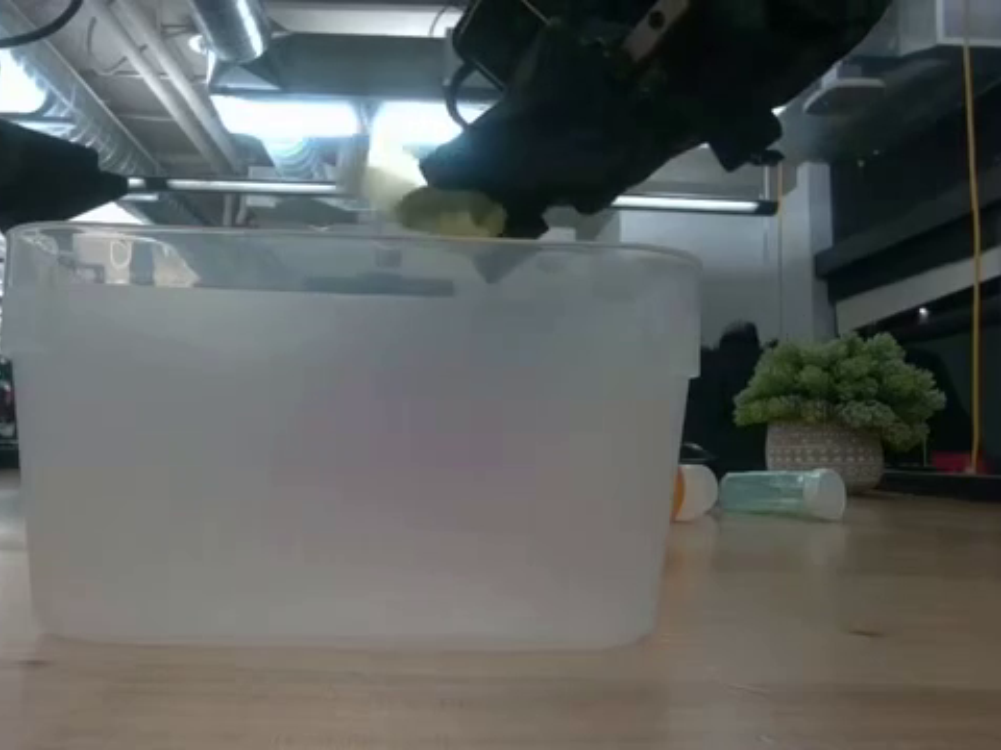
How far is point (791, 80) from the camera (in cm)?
35.9
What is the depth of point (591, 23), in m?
0.298
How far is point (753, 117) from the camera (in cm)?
35.3
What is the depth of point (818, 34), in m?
0.337
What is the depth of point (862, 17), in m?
0.335
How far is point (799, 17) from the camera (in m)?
0.333
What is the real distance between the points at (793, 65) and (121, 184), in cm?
37.8
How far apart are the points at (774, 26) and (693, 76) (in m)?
0.145
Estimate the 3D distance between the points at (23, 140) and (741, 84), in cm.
37.0
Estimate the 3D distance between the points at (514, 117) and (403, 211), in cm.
5.6
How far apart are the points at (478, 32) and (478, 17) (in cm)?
0.7
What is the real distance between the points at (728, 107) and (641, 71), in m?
0.095
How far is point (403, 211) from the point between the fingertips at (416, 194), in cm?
1.3
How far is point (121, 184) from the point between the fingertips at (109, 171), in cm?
1.8
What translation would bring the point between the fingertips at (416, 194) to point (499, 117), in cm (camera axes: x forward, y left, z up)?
-0.7, -3.2, 2.8
